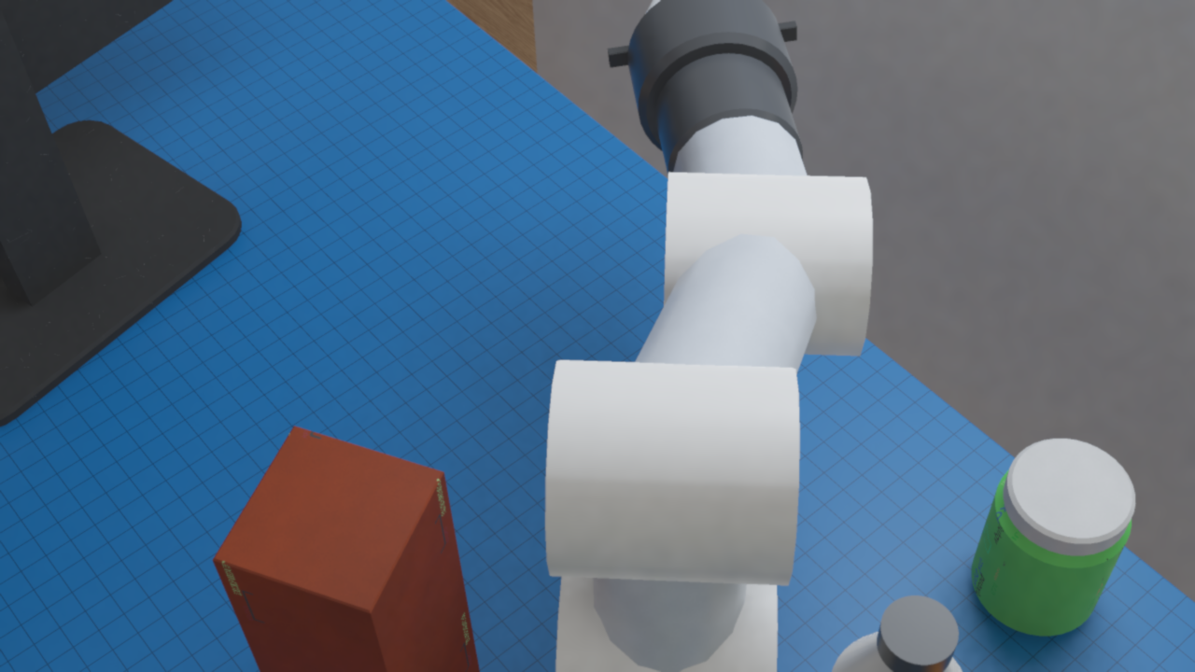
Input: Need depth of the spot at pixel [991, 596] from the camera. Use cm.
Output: The spot at pixel [991, 596] lies at roughly 78.4 centimeters from the camera.
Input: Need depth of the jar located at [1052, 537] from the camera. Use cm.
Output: The jar located at [1052, 537] lies at roughly 72.0 centimeters from the camera.
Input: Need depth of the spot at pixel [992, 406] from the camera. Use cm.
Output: The spot at pixel [992, 406] lies at roughly 145.3 centimeters from the camera.
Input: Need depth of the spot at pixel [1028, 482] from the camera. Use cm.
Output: The spot at pixel [1028, 482] lies at roughly 73.8 centimeters from the camera.
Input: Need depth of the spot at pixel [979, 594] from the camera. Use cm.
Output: The spot at pixel [979, 594] lies at roughly 79.5 centimeters from the camera.
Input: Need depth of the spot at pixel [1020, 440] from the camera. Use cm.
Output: The spot at pixel [1020, 440] lies at roughly 144.6 centimeters from the camera.
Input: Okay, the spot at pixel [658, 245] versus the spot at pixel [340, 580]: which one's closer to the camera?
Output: Between the spot at pixel [658, 245] and the spot at pixel [340, 580], the one more in the foreground is the spot at pixel [340, 580].
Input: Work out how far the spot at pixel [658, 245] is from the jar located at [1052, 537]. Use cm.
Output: The 3D distance between the spot at pixel [658, 245] and the jar located at [1052, 537] comes to 34.1 centimeters.
